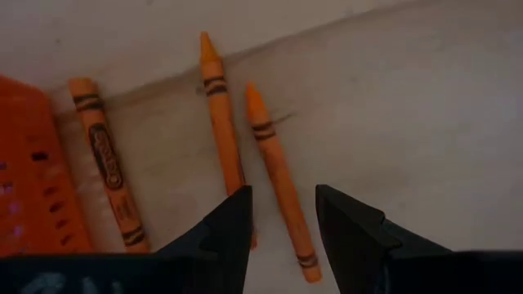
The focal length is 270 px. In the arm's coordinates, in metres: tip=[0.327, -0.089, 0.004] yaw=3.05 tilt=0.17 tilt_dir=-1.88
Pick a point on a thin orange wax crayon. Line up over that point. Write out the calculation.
Thin orange wax crayon: at (278, 180)
Spot straight below the gripper: (286, 192)
Gap right in the image ≈ -0.004 m
Gap up in the image ≈ 0.006 m
Image right, in the arm's axes = (cos(yaw), sin(yaw)) = (cos(3.05), sin(3.05)) = (-0.996, 0.091)
Image up, in the arm's axes = (-sin(yaw), cos(yaw)) = (-0.091, -0.996)
Move = gap right * image right + gap up * image up = -0.004 * (-0.996, 0.091) + 0.006 * (-0.091, -0.996) = (0.003, -0.006) m
Target = tip + move = (0.327, -0.089) + (0.003, -0.006) = (0.330, -0.095) m
Length of the move = sqrt(0.003^2 + (-0.006)^2) = 0.007 m
Lined up before moving (within 0.02 m)? 0.007 < 0.02, so yes
